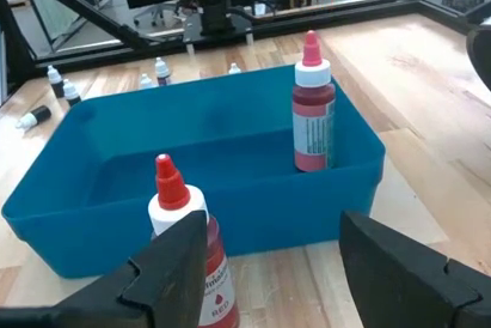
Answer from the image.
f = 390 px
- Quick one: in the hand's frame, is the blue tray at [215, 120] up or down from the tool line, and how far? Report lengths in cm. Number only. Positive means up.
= -5.2
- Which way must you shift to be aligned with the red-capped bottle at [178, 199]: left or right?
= left
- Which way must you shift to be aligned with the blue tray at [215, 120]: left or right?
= left
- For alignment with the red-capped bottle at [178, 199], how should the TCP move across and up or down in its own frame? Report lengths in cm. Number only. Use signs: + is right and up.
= [-3.5, -2.1]
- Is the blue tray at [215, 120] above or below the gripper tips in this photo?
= above
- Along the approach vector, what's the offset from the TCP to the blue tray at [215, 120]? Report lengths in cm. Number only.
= 30.3
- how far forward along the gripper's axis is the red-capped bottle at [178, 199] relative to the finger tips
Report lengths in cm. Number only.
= 5.7
